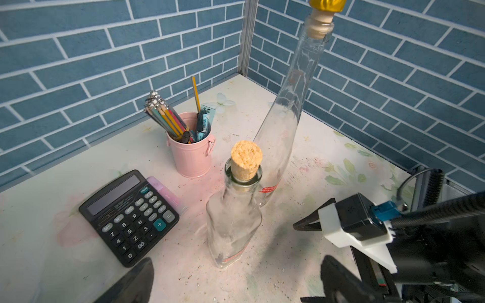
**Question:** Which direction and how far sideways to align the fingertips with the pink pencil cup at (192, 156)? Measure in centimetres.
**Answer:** Left: 9.4cm.

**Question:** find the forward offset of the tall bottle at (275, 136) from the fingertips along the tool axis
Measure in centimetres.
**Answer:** Approx. 17.1cm.

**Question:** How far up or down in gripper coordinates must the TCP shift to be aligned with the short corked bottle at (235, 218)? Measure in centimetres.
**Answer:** Down: 3.8cm.

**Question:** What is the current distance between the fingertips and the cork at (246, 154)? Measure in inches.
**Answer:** Approx. 2.4in.

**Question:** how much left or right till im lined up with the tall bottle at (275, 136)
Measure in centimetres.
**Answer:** Right: 5.5cm.

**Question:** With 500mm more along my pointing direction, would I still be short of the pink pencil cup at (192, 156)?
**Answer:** Nope.

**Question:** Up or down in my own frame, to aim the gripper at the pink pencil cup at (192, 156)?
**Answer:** Down.

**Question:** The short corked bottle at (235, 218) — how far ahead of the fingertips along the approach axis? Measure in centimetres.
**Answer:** Approx. 6.9cm.

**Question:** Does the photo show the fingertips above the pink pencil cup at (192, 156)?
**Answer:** Nope.

